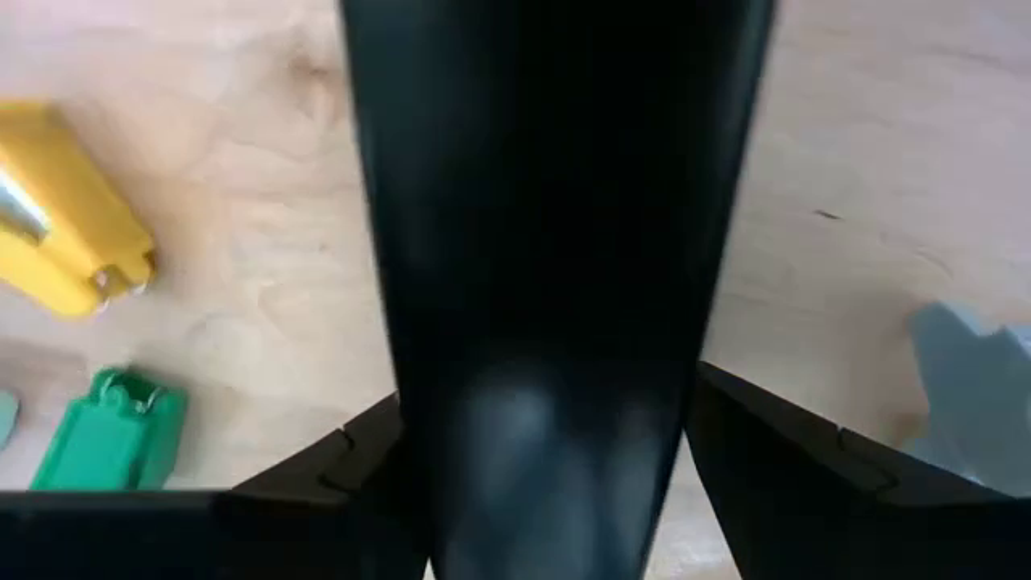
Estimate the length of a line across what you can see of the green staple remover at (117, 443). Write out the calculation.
Physical size: about 2.6 cm
Edge pixels: (62, 418), (172, 468)
Size in pixels = sqrt((172 - 62)^2 + (468 - 418)^2) = 121 px
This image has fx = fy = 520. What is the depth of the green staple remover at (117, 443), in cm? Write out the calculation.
Depth = focal length * physical size / size in pixels = 520 * 2.6 / 121 = 11.2 cm
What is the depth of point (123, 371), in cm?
11.7
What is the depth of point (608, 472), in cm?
6.9
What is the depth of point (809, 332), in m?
0.094
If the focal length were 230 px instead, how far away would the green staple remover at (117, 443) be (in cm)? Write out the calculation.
Depth = focal length * physical size / size in pixels = 230 * 2.6 / 121 = 4.9 cm
